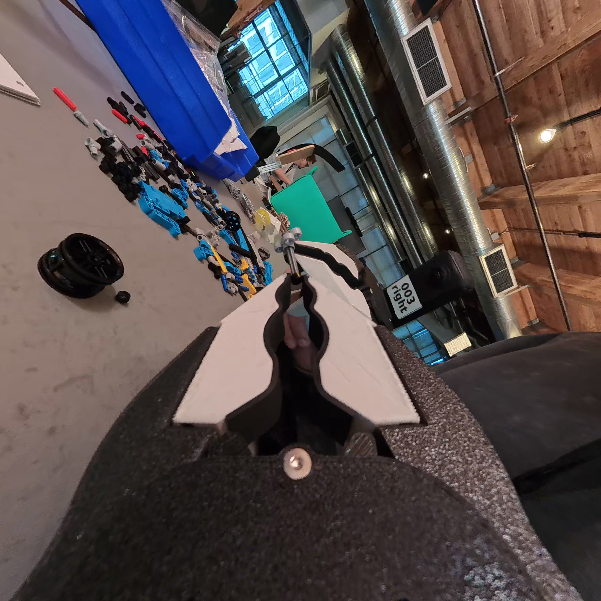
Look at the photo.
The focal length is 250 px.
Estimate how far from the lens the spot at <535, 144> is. About 285 centimeters.
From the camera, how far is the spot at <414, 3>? About 294 centimeters.
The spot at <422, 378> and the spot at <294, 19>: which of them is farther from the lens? The spot at <294, 19>.
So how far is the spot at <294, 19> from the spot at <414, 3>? About 256 centimeters.
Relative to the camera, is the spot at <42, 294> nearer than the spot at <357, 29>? Yes.
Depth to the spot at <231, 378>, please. About 7 centimeters.
